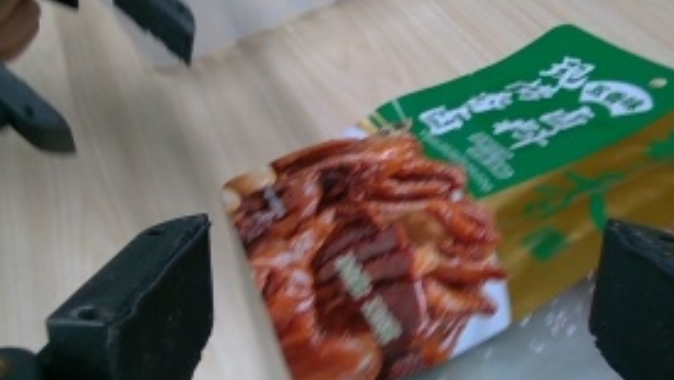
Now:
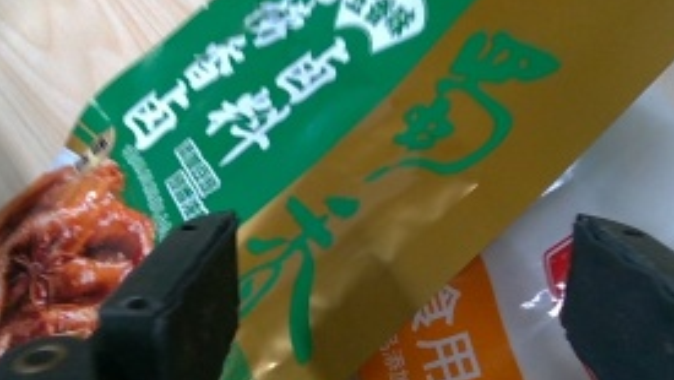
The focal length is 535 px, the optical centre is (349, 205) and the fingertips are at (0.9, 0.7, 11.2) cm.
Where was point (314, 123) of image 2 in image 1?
[578, 141]
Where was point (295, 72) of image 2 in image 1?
[554, 116]
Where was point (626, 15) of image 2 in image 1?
out of view
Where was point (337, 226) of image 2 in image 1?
[607, 186]
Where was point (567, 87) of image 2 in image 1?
out of view
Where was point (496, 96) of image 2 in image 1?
out of view
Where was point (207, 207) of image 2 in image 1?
[507, 166]
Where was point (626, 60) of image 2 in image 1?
out of view
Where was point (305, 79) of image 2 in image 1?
[563, 120]
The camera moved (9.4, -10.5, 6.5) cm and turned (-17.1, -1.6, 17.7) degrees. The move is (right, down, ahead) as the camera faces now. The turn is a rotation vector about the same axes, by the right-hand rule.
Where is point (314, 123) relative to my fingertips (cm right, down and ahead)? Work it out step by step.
In image 1: (578, 141)
Lens distortion: small
Without the rotation = (578, 141) rotated by (17.1, 1.6, -17.7) degrees = (561, -113)
Parallax in x = 561 − 314 = 247 px
Pixels from centre = 561 − 349 = 212 px
Depth = (focal length × move right − pixels from centre × move ahead) ÷ parallax = (535 × 9.4 − 212 × 6.5) ÷ 247 = (5029 − 1378) ÷ 247 = 3651 ÷ 247 = 14.8 cm
Right of the camera = (x − centre x) × depth ÷ focal length = (314 − 349) × 14.8 ÷ 535 = -1.0 cm
Down from the camera = (y − centre y) × depth ÷ focal length = (123 − 205) × 14.8 ÷ 535 = -2.3 cm
From the fingertips = (right, down, depth) − fingertips = (-1.0, -2.3, 14.8) − (0.9, 0.7, 11.2) = (-1.9, -3.0, 3.6) cm
If I closed now, would that point be between the fingertips? no
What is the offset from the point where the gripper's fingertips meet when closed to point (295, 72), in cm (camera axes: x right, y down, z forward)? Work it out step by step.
In image 1: (554, 116)
Lens distortion: small
Without the rotation = (554, 116) rotated by (17.1, 1.6, -17.7) degrees = (529, -134)
Parallax in x = 529 − 295 = 234 px
Pixels from centre = 529 − 349 = 180 px
Depth = (focal length × move right − pixels from centre × move ahead) ÷ parallax = (535 × 9.4 − 180 × 6.5) ÷ 234 = (5029 − 1170) ÷ 234 = 3859 ÷ 234 = 16.5 cm
Right of the camera = (x − centre x) × depth ÷ focal length = (295 − 349) × 16.5 ÷ 535 = -1.7 cm
Down from the camera = (y − centre y) × depth ÷ focal length = (72 − 205) × 16.5 ÷ 535 = -4.1 cm
From the fingertips = (right, down, depth) − fingertips = (-1.7, -4.1, 16.5) − (0.9, 0.7, 11.2) = (-2.6, -4.8, 5.3) cm
If I closed now, would that point be between the fingertips? no
